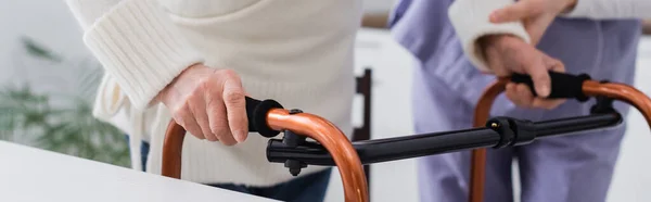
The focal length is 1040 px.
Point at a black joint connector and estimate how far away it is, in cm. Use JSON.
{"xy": [512, 130], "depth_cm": 126.0}
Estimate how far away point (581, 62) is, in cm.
166.5
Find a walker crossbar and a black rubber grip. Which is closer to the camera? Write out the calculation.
Walker crossbar: pixel (446, 141), depth ≈ 115.2 cm
Black rubber grip: pixel (559, 85), depth ≈ 146.0 cm
Depths: 115.2 < 146.0
Closer: walker crossbar
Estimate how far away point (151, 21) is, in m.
1.24
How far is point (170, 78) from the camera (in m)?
1.20
